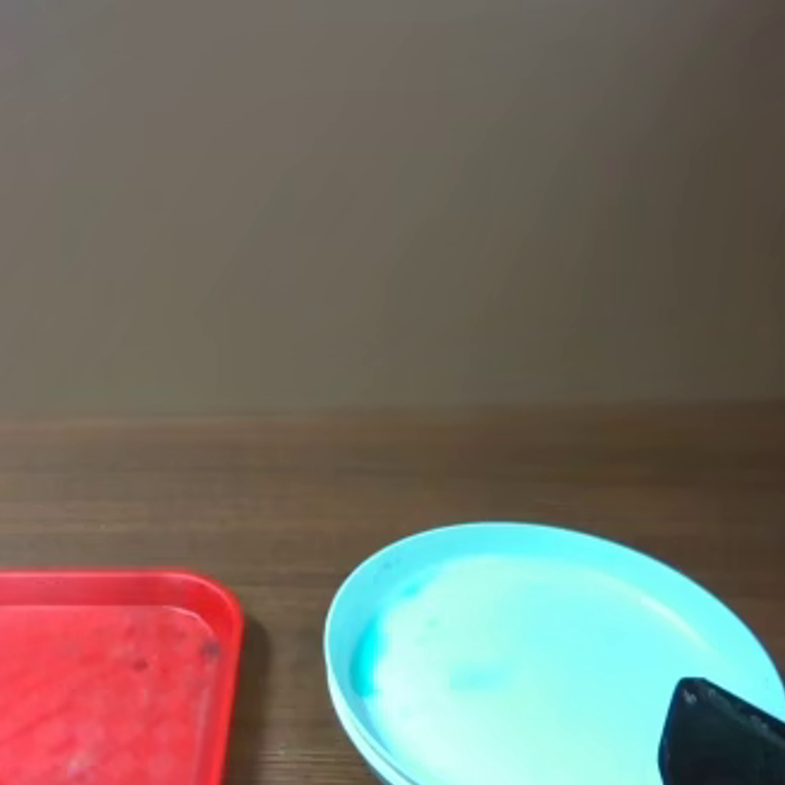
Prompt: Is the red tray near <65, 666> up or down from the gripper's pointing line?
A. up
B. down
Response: B. down

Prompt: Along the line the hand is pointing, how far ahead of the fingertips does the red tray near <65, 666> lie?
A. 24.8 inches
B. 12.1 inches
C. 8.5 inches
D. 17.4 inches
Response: C. 8.5 inches

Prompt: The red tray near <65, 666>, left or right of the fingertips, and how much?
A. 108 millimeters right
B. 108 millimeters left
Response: B. 108 millimeters left

